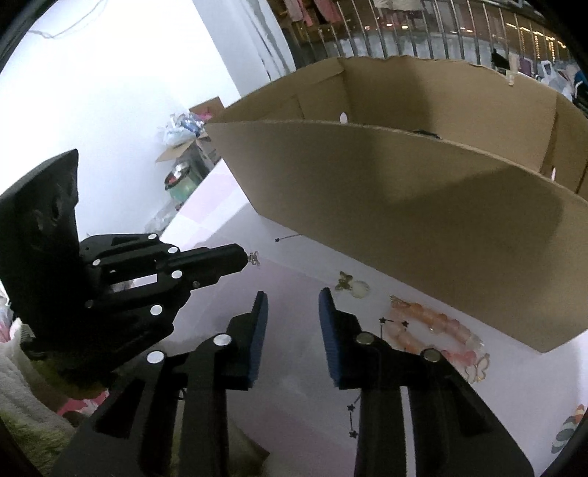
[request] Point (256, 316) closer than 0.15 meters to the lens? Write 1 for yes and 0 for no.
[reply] 1
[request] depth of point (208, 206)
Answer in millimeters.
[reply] 305 millimeters.
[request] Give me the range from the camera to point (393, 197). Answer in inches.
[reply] 3.8 inches.
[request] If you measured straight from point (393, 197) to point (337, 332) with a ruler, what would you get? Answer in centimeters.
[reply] 6.5 centimeters.
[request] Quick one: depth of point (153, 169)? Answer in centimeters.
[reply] 128.0 centimeters.
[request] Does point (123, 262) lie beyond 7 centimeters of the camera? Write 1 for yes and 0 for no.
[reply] 1
